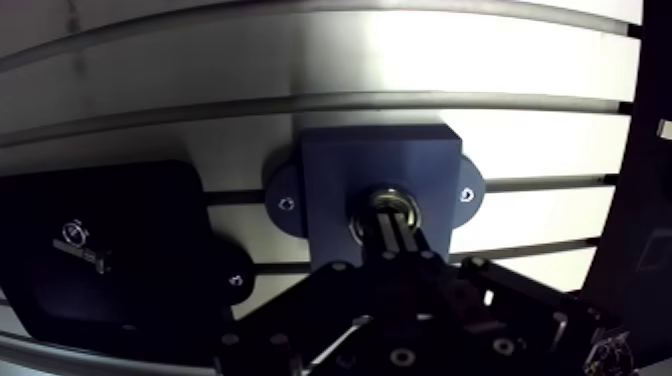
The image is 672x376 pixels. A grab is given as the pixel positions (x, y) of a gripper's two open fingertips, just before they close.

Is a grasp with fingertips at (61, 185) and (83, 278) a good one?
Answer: Yes

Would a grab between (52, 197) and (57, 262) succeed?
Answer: No

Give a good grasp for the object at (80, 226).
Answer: [[76, 195], [83, 273]]

